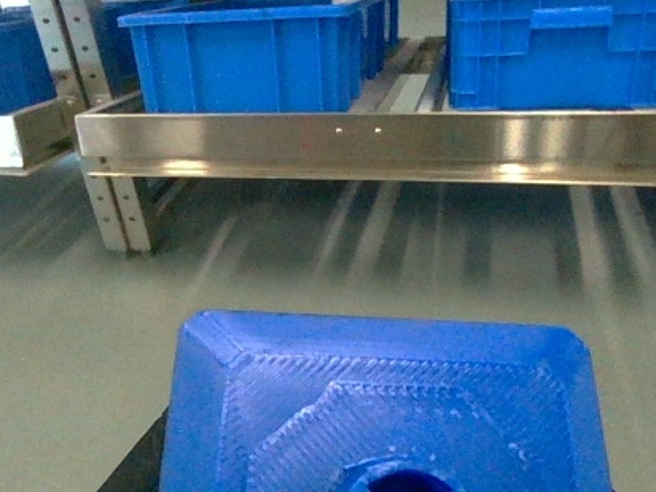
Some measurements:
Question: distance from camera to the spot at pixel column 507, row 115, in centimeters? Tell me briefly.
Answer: Close to 91.2 cm.

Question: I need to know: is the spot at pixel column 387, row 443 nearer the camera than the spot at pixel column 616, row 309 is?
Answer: yes

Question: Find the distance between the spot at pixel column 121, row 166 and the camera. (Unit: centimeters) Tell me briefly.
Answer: Somewhere near 109.5 cm.

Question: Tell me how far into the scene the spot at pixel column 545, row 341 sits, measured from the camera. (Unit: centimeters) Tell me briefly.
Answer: It's roughly 7.0 cm from the lens.

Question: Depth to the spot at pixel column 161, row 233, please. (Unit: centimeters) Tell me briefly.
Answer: 148.7 cm or so.

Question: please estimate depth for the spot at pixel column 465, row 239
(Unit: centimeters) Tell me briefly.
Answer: The depth is 133.8 cm.

